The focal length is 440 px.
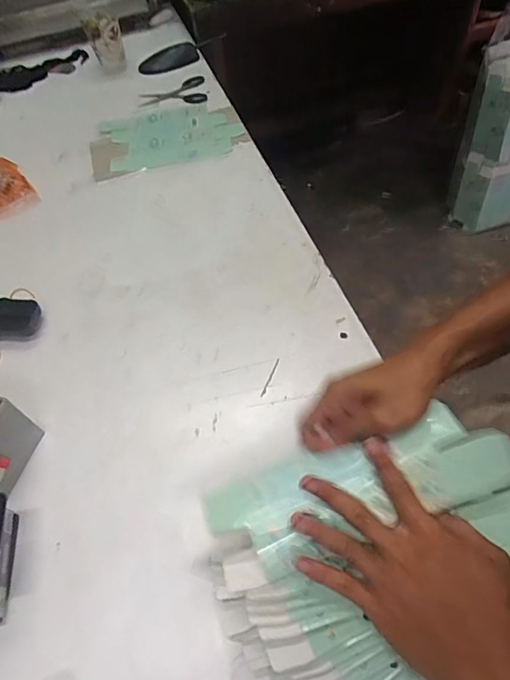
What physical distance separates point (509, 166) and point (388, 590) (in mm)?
1393

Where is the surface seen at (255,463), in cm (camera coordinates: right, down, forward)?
(0.0, 12.8, 45.2)

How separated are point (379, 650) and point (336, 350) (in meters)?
0.296

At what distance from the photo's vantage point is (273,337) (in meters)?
0.545

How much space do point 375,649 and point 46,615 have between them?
0.942 ft

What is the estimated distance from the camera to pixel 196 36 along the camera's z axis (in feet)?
3.626

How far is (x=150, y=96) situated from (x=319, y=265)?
613mm

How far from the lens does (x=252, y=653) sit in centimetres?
34.6

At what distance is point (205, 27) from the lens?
1059 mm

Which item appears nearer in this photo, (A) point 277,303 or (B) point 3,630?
(B) point 3,630

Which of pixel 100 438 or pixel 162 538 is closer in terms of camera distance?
pixel 162 538

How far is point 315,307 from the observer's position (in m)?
0.566

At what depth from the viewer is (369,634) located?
1.053ft

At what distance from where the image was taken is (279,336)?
543 millimetres

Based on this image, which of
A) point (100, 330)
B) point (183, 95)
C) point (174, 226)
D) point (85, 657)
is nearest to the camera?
point (85, 657)

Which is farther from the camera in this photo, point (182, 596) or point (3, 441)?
point (3, 441)

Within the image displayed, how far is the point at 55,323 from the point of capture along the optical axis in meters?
0.585

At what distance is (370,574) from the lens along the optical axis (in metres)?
0.315

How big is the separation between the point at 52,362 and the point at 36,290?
0.137 metres

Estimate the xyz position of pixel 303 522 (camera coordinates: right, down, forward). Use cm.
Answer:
(3.5, 13.2, 31.9)

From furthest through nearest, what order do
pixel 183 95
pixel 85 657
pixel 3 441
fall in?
pixel 183 95 > pixel 3 441 > pixel 85 657

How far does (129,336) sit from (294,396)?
0.750ft

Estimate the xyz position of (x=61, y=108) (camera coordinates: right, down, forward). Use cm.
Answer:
(-39.6, -47.4, 89.9)
